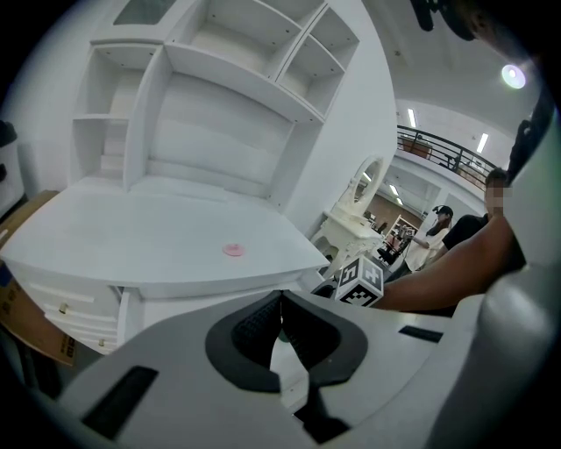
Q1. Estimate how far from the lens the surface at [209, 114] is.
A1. ~475 millimetres

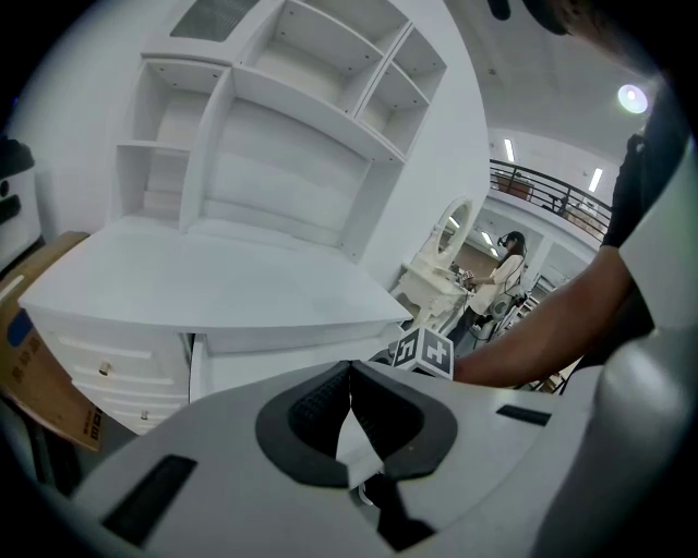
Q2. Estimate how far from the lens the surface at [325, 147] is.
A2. ~631 millimetres

